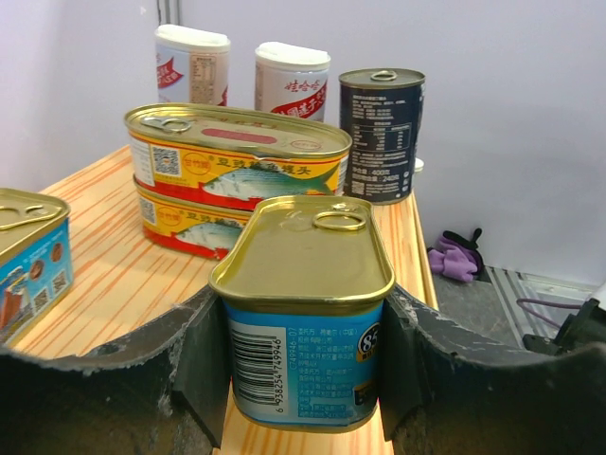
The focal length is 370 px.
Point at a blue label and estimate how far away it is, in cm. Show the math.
Pixel: (317, 365)
Edges: (233, 365), (376, 365)
Size in the image = 376 − 233 = 143 px
Actual size ≈ 4.2 cm
Distance = focal length × actual size ÷ size in the image = 370 × 4.2 ÷ 143 = 10.9 cm
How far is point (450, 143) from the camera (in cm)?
74.3
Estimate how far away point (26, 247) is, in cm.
16.8
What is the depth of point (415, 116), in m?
0.31
